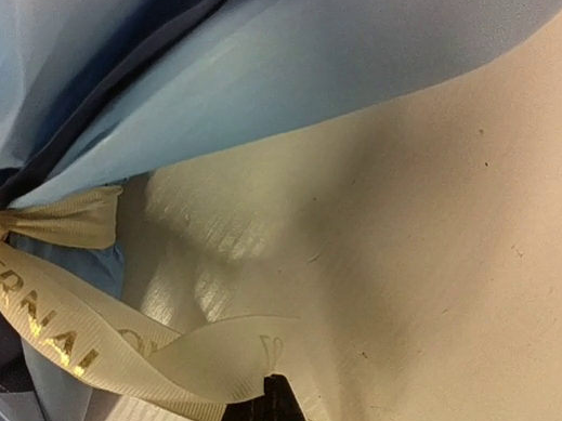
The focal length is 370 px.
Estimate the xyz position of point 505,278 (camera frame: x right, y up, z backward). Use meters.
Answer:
(0.095, -0.029, -0.137)

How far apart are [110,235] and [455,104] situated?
0.140 m

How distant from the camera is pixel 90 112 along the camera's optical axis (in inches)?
3.50

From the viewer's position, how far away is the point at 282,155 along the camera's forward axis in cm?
13.6

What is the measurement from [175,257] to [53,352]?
0.228ft

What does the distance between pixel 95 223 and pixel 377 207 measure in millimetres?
100

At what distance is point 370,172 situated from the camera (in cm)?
13.6

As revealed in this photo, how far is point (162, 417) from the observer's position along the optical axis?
13.9 cm

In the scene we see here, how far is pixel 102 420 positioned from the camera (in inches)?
5.48

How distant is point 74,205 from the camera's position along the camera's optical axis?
102 millimetres

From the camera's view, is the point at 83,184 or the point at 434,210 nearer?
the point at 83,184

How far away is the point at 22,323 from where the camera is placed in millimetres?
70

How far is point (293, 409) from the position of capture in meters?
0.071

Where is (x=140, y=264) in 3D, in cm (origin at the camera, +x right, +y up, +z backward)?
(-5.4, -2.1, -13.7)

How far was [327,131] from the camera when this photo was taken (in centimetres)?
13.6

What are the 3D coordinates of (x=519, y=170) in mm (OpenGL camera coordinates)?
(101, 16, -136)

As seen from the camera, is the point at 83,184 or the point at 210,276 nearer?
the point at 83,184

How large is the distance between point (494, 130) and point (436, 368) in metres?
0.101

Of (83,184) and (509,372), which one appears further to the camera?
(509,372)

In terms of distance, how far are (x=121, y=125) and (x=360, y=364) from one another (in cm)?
12.1

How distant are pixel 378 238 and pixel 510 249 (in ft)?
0.198
